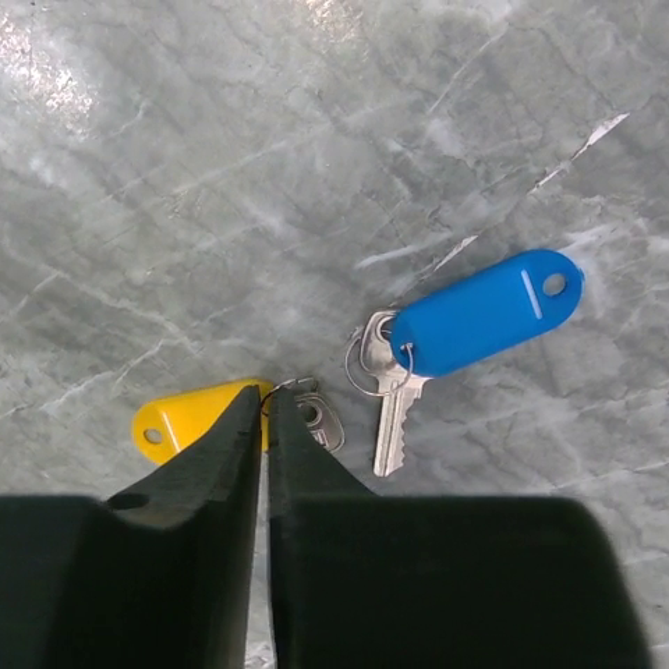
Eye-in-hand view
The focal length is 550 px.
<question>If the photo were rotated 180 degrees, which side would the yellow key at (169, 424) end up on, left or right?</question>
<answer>right</answer>
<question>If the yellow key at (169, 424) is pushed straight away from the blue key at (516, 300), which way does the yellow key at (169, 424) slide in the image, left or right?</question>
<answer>left</answer>
